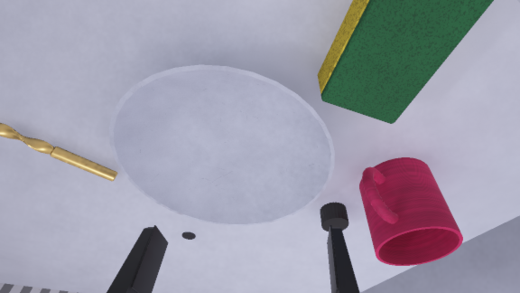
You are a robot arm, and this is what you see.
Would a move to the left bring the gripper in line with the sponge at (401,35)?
nope

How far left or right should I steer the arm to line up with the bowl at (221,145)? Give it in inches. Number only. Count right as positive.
-1.7

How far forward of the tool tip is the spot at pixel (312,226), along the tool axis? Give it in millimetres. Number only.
134

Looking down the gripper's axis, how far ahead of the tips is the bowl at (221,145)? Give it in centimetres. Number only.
12.6

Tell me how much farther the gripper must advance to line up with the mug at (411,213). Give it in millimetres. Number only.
69

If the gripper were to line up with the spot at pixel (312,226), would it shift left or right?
right

